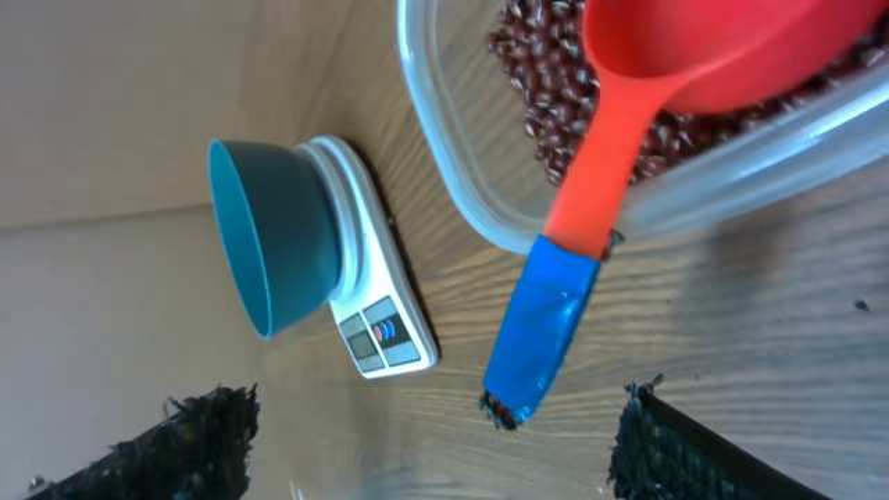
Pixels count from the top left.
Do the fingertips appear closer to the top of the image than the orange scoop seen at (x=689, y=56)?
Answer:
no
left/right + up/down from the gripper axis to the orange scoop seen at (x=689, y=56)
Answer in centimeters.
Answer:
5.8 cm right; 6.9 cm up
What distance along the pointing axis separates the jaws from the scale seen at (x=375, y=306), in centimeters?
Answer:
24.6 cm
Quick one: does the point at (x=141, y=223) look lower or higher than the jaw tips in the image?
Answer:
higher
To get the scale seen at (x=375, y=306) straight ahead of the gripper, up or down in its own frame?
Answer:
down
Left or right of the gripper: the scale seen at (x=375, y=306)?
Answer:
left
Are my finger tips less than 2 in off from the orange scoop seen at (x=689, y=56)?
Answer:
no
